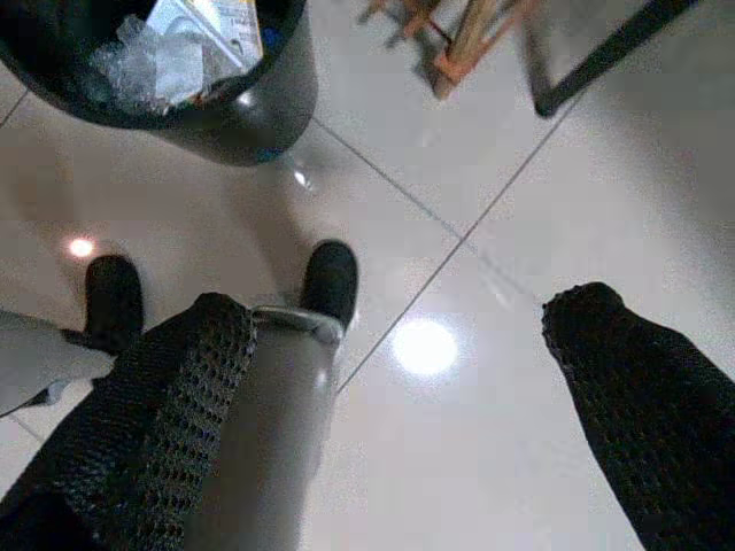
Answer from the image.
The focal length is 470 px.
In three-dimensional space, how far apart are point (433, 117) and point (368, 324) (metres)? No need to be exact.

0.28 metres

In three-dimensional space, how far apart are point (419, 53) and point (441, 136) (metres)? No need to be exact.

0.11 metres

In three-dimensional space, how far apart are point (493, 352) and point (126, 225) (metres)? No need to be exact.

0.51 metres

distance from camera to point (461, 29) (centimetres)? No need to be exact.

46 centimetres

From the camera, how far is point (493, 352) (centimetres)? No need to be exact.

61 centimetres

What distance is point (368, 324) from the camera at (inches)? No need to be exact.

24 inches

